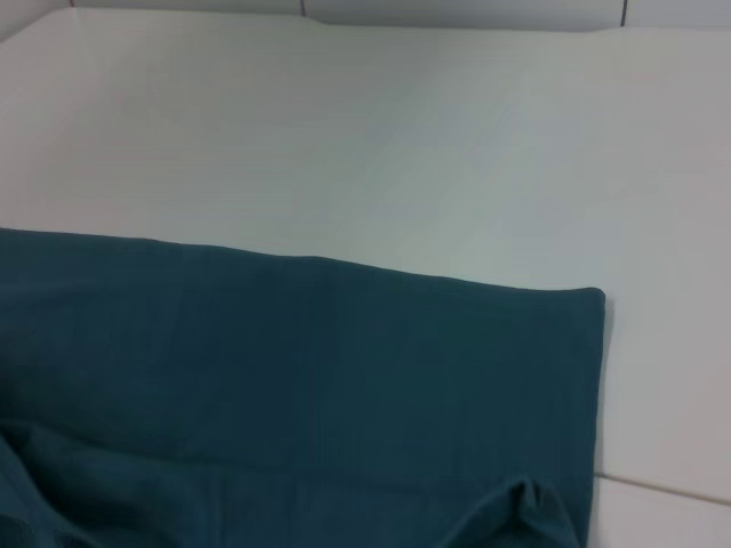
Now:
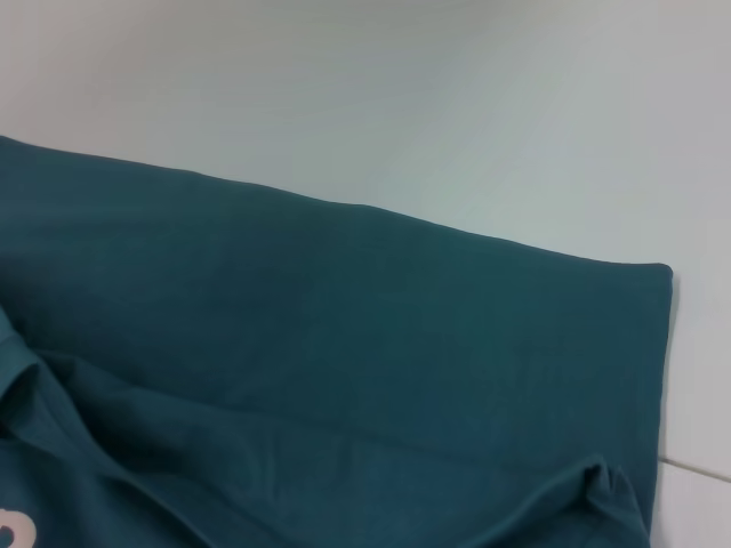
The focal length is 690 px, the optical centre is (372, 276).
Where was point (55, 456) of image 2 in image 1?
[10, 519]
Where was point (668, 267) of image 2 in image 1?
[600, 291]
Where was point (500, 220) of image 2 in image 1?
[442, 260]
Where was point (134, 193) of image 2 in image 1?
[91, 262]
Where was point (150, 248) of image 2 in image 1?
[106, 313]
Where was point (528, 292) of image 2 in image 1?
[468, 325]
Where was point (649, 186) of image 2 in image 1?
[582, 217]
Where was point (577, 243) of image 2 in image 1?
[515, 275]
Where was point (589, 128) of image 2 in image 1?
[526, 168]
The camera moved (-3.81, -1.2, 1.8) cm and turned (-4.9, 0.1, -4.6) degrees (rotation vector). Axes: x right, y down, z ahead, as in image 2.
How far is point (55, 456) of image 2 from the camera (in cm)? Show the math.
In image 1: (10, 519)
Lens distortion: small
Without the rotation = (10, 519) rotated by (4.9, -0.1, 4.6) degrees = (2, 426)
Disparity in x = 2 − 55 = -53 px
Pixels from centre = 2 − 372 = -370 px
Depth = (focal length × move right − pixels from centre × move ahead) ÷ disparity = (690 × (-3.81) − (-370) × 1.8) ÷ (-53) = (-2628.9 − (-666)) ÷ (-53) = -1962.9 ÷ (-53) = 37.0 cm
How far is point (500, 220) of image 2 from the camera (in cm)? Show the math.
In image 1: (442, 260)
Lens distortion: small
Without the rotation = (442, 260) rotated by (4.9, -0.1, 4.6) degrees = (445, 206)
Disparity in x = 445 − 500 = -55 px
Pixels from centre = 445 − 372 = 73 px
Depth = (focal length × move right − pixels from centre × move ahead) ÷ disparity = (690 × (-3.81) − 73 × 1.8) ÷ (-55) = (-2628.9 − 131.4) ÷ (-55) = -2760.3 ÷ (-55) = 50.2 cm
